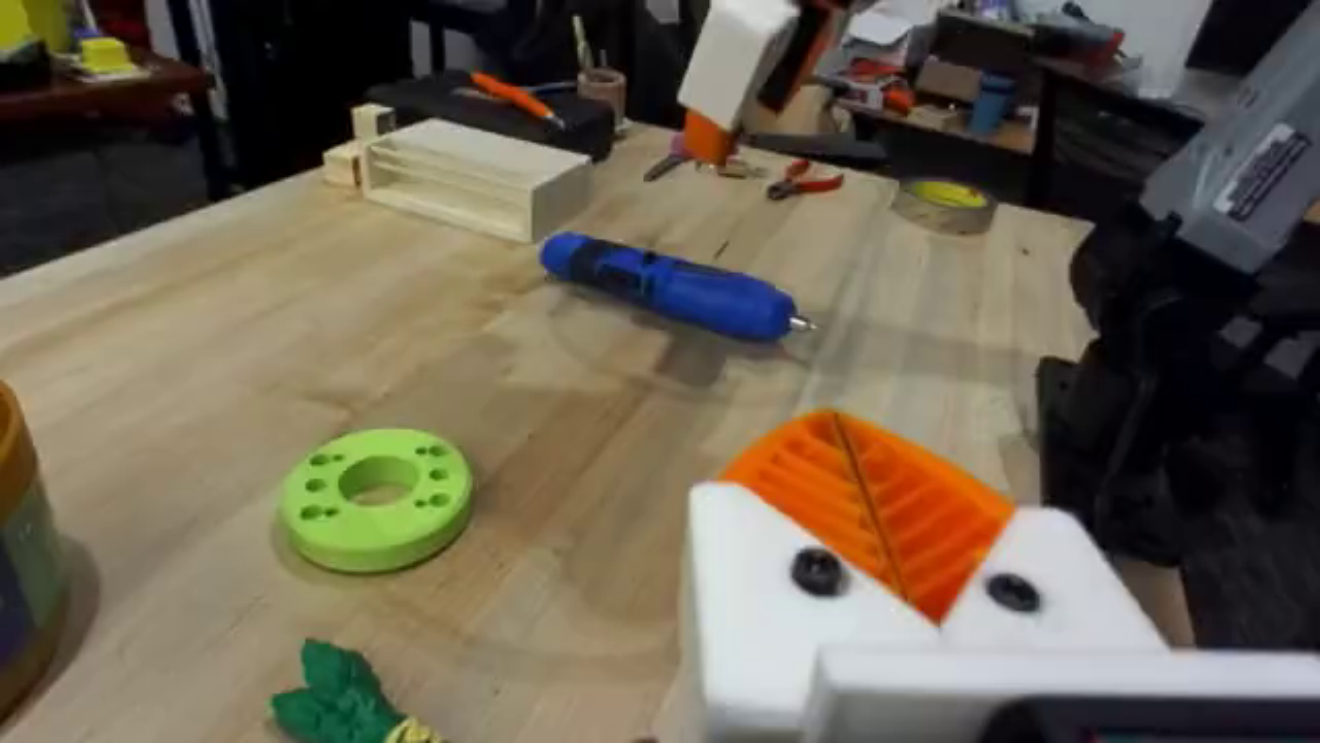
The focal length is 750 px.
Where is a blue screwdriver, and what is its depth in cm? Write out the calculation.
Pixel: (712, 298)
Edges: (540, 256), (814, 324)
Size in the image = √((814 - 540)² + (324 - 256)²) = 282 px
True size ≈ 22.0 cm
Depth = focal length · true size / size in the image = 750 · 22.0 / 282 = 58.5 cm
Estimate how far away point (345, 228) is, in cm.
65.4
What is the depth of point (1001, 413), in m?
0.513
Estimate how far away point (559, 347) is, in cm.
52.7
